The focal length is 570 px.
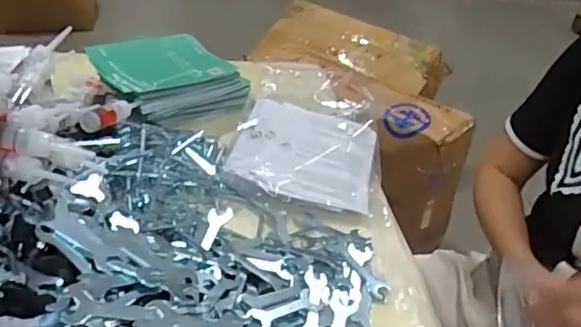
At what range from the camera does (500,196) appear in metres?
0.738

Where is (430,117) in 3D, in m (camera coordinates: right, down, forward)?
(0.371, -0.122, 1.494)

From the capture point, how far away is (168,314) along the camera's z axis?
1.564 ft

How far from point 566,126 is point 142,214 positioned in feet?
1.655

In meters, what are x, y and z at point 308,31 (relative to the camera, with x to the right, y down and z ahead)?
(0.067, -0.486, 2.079)

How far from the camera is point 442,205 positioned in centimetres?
159.1

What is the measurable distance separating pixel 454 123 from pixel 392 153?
0.587 feet

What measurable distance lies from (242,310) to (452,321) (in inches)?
17.36

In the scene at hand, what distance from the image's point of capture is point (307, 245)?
2.116 feet

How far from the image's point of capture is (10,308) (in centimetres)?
44.0

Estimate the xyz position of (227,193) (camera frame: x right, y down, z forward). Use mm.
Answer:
(-79, 37, 709)

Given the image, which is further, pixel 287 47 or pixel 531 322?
pixel 287 47

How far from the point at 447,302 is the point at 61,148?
1.989ft

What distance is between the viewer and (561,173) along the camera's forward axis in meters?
0.661

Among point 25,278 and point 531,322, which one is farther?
point 531,322

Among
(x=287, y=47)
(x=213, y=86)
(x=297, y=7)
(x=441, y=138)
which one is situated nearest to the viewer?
(x=213, y=86)

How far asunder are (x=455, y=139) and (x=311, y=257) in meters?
0.984

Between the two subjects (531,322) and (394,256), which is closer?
(531,322)

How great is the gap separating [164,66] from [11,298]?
49.1 cm

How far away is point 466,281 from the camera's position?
836 millimetres

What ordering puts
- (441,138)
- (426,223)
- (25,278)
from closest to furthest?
(25,278), (441,138), (426,223)

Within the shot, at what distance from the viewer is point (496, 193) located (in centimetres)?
74.4

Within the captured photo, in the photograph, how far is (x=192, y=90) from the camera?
0.834 meters
